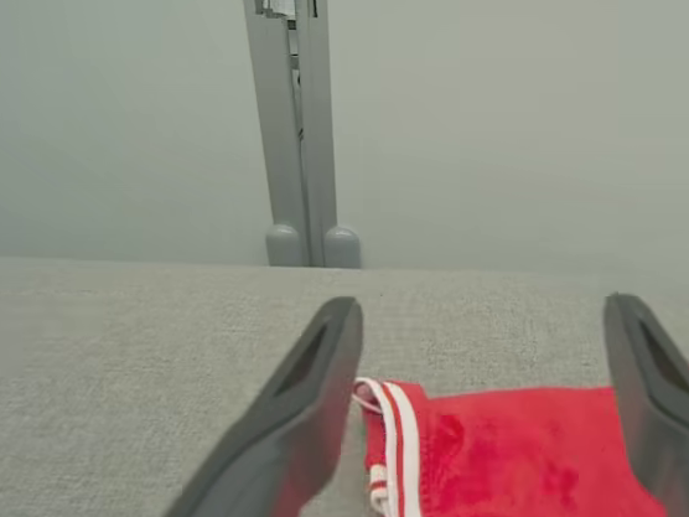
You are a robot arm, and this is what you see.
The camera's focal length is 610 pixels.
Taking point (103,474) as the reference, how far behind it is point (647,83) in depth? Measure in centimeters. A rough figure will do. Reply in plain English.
The camera's distance to point (647,83) is greater than its distance to point (103,474) by 31 centimetres.
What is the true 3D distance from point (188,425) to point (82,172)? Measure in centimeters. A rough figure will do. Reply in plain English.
The distance of point (188,425) from point (82,172) is about 51 centimetres.
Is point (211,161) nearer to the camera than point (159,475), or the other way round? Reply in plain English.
Of point (159,475) and point (211,161), the lower depth value goes to point (159,475).
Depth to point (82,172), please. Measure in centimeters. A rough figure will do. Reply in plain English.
Point (82,172) lies at roughly 71 centimetres from the camera.
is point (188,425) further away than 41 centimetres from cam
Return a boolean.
False
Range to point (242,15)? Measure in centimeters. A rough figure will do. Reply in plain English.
Seen from the camera, point (242,15) lies at a depth of 60 centimetres.
